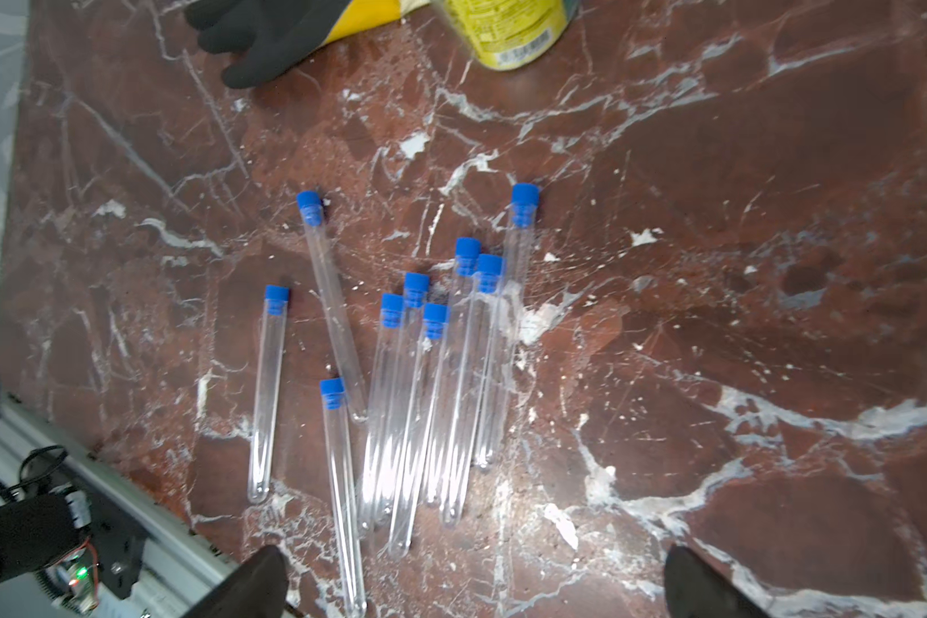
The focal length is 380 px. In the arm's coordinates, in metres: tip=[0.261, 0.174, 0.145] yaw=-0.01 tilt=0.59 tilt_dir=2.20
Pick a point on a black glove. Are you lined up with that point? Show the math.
Black glove: pixel (277, 29)
Spot straight below the gripper: (562, 437)
Error right in the image ≈ -0.191 m
Error up in the image ≈ 0.251 m
Image right, in the arm's axes = (cos(yaw), sin(yaw)) = (cos(-0.01), sin(-0.01)) = (1.000, -0.010)
Image up, in the arm's axes = (-sin(yaw), cos(yaw)) = (0.010, 1.000)
Move = error right × image right + error up × image up = -0.191 × (1.000, -0.010) + 0.251 × (0.010, 1.000) = (-0.188, 0.253) m
Goal = tip + move = (0.261, 0.174) + (-0.188, 0.253) = (0.073, 0.427) m
Length of the move = √((-0.188)² + 0.253²) = 0.315 m
Lined up (within 0.02 m)? 0.315 ≥ 0.02, so no
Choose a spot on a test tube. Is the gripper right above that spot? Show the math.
Test tube: pixel (274, 320)
Spot straight below the gripper: (562, 437)
Error right in the image ≈ -0.224 m
Error up in the image ≈ 0.066 m
Image right, in the arm's axes = (cos(yaw), sin(yaw)) = (cos(-0.01), sin(-0.01)) = (1.000, -0.010)
Image up, in the arm's axes = (-sin(yaw), cos(yaw)) = (0.010, 1.000)
Move = error right × image right + error up × image up = -0.224 × (1.000, -0.010) + 0.066 × (0.010, 1.000) = (-0.223, 0.068) m
Goal = tip + move = (0.261, 0.174) + (-0.223, 0.068) = (0.038, 0.242) m
Length of the move = √((-0.223)² + 0.068²) = 0.233 m
Lined up (within 0.02 m)? 0.233 ≥ 0.02, so no
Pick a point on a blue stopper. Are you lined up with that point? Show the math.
Blue stopper: pixel (308, 200)
Spot straight below the gripper: (562, 437)
Error right in the image ≈ -0.177 m
Error up in the image ≈ 0.144 m
Image right, in the arm's axes = (cos(yaw), sin(yaw)) = (cos(-0.01), sin(-0.01)) = (1.000, -0.010)
Image up, in the arm's axes = (-sin(yaw), cos(yaw)) = (0.010, 1.000)
Move = error right × image right + error up × image up = -0.177 × (1.000, -0.010) + 0.144 × (0.010, 1.000) = (-0.176, 0.146) m
Goal = tip + move = (0.261, 0.174) + (-0.176, 0.146) = (0.085, 0.320) m
Length of the move = √((-0.176)² + 0.146²) = 0.229 m
Lined up (within 0.02 m)? 0.229 ≥ 0.02, so no
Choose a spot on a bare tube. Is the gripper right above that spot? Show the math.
Bare tube: pixel (338, 444)
Spot straight below the gripper: (562, 437)
Error right in the image ≈ -0.161 m
Error up in the image ≈ -0.020 m
Image right, in the arm's axes = (cos(yaw), sin(yaw)) = (cos(-0.01), sin(-0.01)) = (1.000, -0.010)
Image up, in the arm's axes = (-sin(yaw), cos(yaw)) = (0.010, 1.000)
Move = error right × image right + error up × image up = -0.161 × (1.000, -0.010) + (-0.020) × (0.010, 1.000) = (-0.161, -0.018) m
Goal = tip + move = (0.261, 0.174) + (-0.161, -0.018) = (0.100, 0.156) m
Length of the move = √((-0.161)² + (-0.018)²) = 0.162 m
Lined up (within 0.02 m)? 0.162 ≥ 0.02, so no
